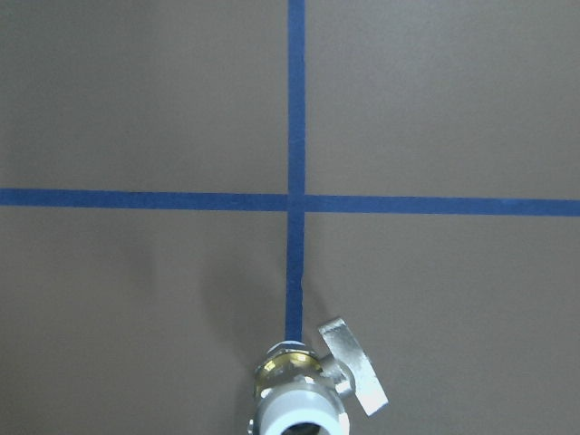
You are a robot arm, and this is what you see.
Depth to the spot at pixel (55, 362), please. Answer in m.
0.293 m
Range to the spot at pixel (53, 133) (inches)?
11.9 in
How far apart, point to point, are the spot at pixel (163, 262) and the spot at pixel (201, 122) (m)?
0.105 m
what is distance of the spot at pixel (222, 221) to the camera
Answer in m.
0.307 m
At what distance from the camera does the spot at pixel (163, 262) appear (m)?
0.302 m
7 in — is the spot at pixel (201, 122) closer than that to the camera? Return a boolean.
false
